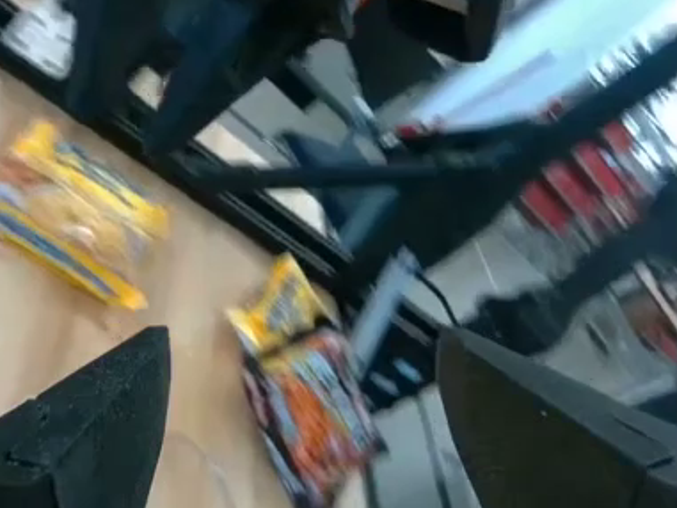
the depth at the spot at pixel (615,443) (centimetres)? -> 6.8
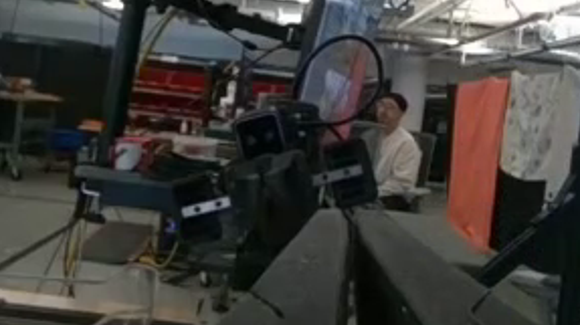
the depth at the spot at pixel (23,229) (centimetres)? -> 452.7
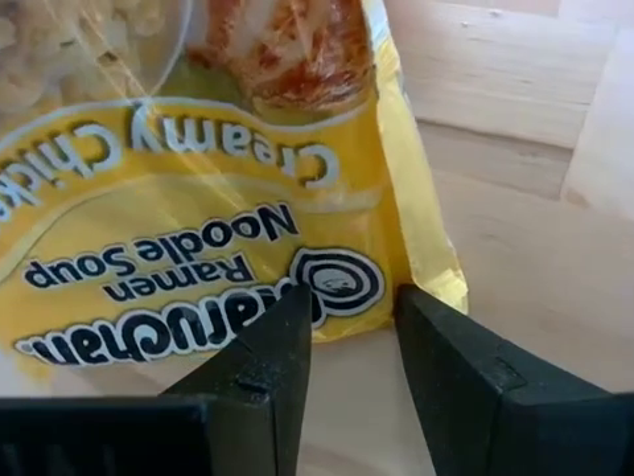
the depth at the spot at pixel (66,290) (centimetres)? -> 11.5
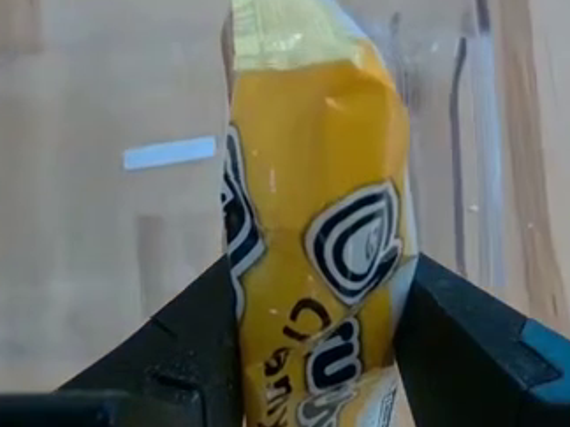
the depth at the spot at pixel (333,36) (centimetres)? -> 7.2
